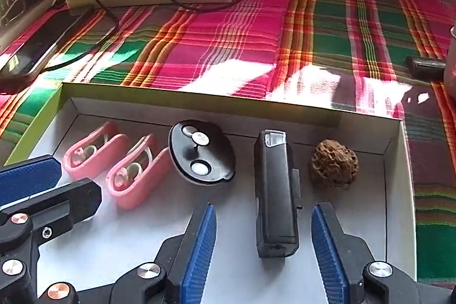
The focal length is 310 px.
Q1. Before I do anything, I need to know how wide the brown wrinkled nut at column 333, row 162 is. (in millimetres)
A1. roughly 27 mm

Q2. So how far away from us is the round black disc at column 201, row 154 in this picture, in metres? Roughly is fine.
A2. 0.17 m.

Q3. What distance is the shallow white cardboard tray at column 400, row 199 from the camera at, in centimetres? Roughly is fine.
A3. Roughly 15 cm from the viewpoint.

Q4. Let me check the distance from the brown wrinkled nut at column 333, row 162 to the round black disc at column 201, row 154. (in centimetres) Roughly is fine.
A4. Roughly 7 cm.

